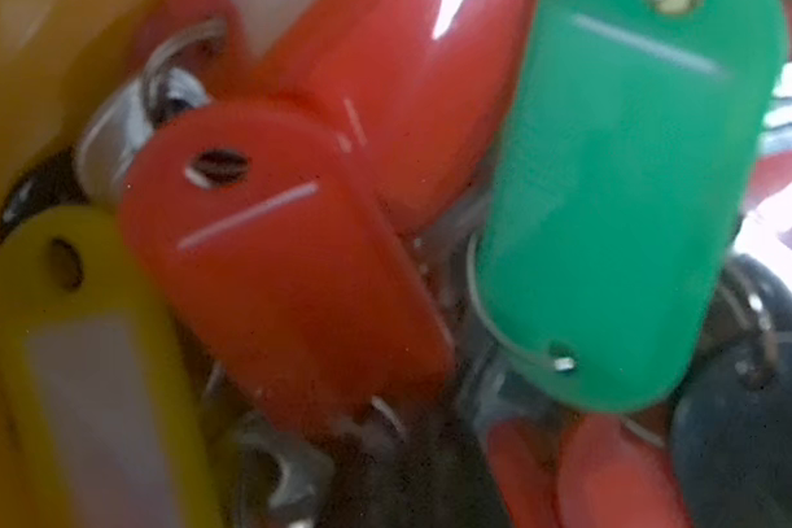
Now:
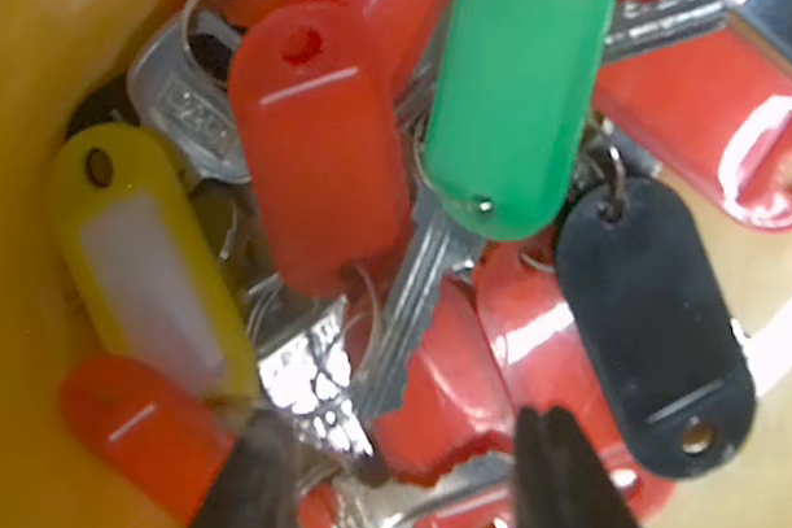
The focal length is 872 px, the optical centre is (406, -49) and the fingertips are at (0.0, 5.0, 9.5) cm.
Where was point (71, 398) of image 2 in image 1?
out of view
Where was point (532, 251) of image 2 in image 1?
[637, 418]
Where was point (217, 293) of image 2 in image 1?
[191, 455]
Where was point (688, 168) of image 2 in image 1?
out of view
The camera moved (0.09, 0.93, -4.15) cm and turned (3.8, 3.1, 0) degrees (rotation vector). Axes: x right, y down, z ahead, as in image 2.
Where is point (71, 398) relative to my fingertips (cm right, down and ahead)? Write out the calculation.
Match in image 1: out of view, so can't triangulate
Depth by eye ≈ 13.5 cm
Right of the camera ≈ -5.2 cm
Down from the camera ≈ 6.5 cm
Offset = (right, down, depth) - fingertips = (-5.2, 6.5, 13.5) - (0.0, 5.0, 9.5) = (-5.2, 1.5, 4.0) cm
Between the fingers? no
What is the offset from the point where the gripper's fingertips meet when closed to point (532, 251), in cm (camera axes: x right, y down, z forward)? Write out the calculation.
Match in image 1: (637, 418)
Lens distortion: small
Without the rotation = (637, 418) rotated by (-3.8, -3.1, 0) degrees = (595, 488)
Shift in y = 488 - 251 = 237 px
Pixels from centre = 488 - (-49) = 537 px
Depth = (focal length × move down - pixels from centre × move ahead) / shift = (872 × 0.93 - 537 × (-4.15)) / 237 = (810.96 - (-2228.55)) / 237 = 3039.51 / 237 = 12.8 cm
Right of the camera ≈ 1.9 cm
Down from the camera ≈ 4.1 cm
Offset = (right, down, depth) - fingertips = (1.9, 4.1, 12.8) - (0.0, 5.0, 9.5) = (1.9, -0.9, 3.3) cm
Between the fingers? no
